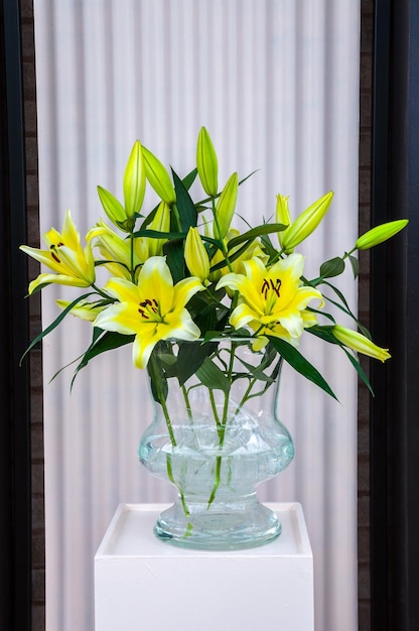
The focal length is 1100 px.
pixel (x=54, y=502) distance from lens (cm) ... 236
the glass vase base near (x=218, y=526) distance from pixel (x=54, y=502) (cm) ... 64
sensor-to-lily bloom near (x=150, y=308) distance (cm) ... 170
